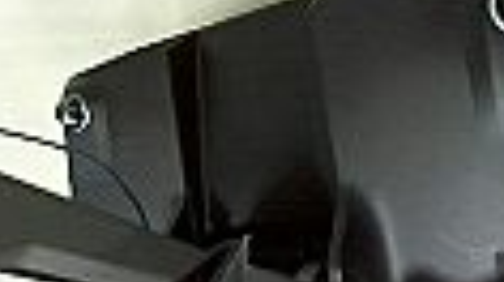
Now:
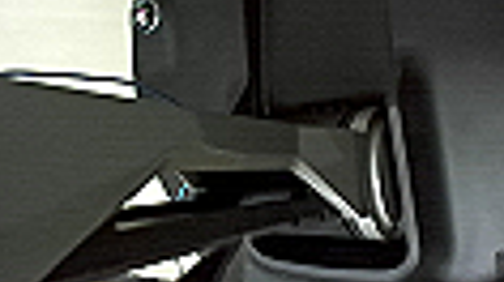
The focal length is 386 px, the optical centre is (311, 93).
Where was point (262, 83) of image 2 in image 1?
[203, 195]
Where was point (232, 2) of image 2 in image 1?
[164, 105]
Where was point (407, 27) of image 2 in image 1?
[351, 164]
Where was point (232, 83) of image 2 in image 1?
[168, 198]
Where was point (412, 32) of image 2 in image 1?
[356, 170]
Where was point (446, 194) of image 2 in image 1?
out of view
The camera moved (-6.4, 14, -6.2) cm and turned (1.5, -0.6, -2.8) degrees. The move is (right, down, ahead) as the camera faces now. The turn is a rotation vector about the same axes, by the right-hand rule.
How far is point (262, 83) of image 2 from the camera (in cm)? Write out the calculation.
Match in image 1: (203, 195)
Lens distortion: small
Without the rotation = (203, 195) rotated by (-1.5, 0.6, 2.8) degrees = (201, 200)
Disparity in y = 200 - 83 = 117 px
Pixels from centre = 200 - 93 = 107 px
Depth = (focal length * move down - pixels from centre * move ahead) / disparity = (386 * 14 - 107 * (-6.2)) / 117 = (5404 - (-663.4)) / 117 = 6067.4 / 117 = 51.9 cm
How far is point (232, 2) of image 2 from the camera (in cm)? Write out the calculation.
Match in image 1: (164, 105)
Lens distortion: small
Without the rotation = (164, 105) rotated by (-1.5, 0.6, 2.8) degrees = (168, 108)
Disparity in y = 108 - 2 = 106 px
Pixels from centre = 108 - 93 = 15 px
Depth = (focal length * move down - pixels from centre * move ahead) / disparity = (386 * 14 - 15 * (-6.2)) / 106 = (5404 - (-93)) / 106 = 5497 / 106 = 51.9 cm
